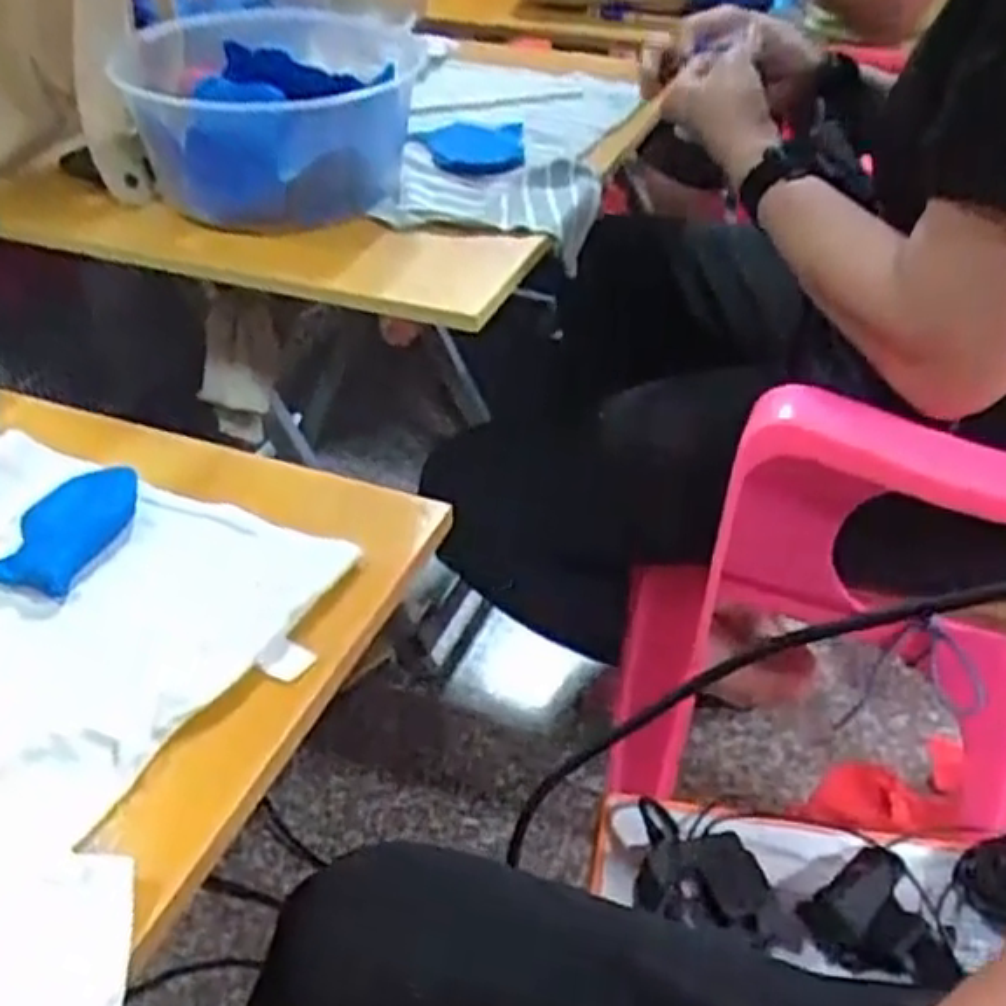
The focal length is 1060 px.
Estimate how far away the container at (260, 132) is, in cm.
81.6
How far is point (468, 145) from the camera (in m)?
0.893
